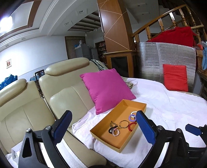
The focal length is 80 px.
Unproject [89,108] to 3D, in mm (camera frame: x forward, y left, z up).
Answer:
(632, 109, -162)

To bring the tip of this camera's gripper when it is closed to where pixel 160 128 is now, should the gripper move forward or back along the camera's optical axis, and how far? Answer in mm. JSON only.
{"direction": "back", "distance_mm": 67}

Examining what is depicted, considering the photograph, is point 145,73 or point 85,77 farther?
point 145,73

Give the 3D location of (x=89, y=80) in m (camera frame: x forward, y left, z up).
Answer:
(0.642, 0.109, 0.065)

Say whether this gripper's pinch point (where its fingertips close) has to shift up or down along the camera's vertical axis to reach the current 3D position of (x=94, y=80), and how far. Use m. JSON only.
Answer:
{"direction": "up", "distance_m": 0.101}

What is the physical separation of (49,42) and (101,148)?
4516 mm

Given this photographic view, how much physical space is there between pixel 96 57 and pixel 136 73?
4285 millimetres

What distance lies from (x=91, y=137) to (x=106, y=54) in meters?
1.118

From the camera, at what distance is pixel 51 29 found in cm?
219.9

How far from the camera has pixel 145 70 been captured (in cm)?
112.4

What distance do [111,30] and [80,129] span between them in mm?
1278

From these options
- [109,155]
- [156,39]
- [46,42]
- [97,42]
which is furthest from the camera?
[97,42]

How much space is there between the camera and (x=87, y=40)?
15.774ft

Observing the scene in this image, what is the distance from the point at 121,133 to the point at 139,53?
112.8cm

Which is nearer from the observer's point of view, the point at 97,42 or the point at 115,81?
the point at 115,81

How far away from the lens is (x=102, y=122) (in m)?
0.454

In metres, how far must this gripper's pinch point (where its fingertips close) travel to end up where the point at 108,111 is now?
0.495

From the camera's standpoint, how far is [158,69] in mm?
979

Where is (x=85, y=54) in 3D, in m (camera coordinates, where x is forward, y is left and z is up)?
(4.140, 1.015, 1.956)

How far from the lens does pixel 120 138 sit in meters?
0.358

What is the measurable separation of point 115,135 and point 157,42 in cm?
123.9

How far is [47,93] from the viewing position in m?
0.564

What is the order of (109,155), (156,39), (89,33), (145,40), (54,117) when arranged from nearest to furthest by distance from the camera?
1. (109,155)
2. (54,117)
3. (156,39)
4. (145,40)
5. (89,33)

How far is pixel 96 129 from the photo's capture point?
1.389ft

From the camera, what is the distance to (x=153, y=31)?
2819mm

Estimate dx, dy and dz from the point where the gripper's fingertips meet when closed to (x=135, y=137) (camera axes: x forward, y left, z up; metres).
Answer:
(0.210, -0.174, -0.227)

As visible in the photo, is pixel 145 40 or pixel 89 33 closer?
pixel 145 40
